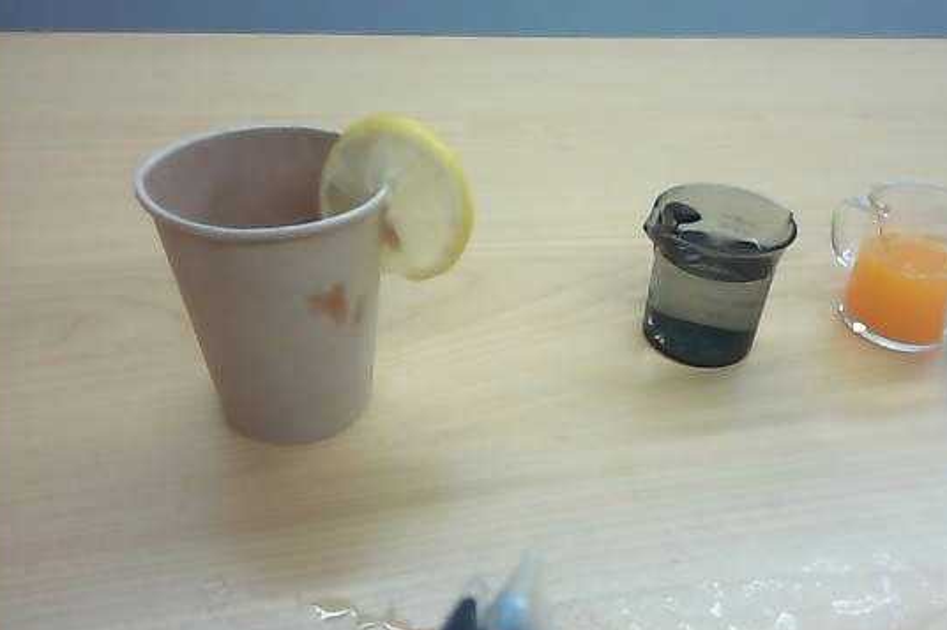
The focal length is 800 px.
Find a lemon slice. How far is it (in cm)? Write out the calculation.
Location: (393, 150)
Edge pixels: (337, 139), (463, 250)
Apparent size = sqrt((463 - 337)**2 + (250 - 139)**2) = 168 px
Real size ~ 5.4 cm
Depth = focal length * real size / apparent size = 800 * 5.4 / 168 = 25.7 cm
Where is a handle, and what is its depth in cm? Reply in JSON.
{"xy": [848, 233], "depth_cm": 40.5}
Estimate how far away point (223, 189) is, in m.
0.28
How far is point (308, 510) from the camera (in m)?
0.26
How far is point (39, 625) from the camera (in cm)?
22.0
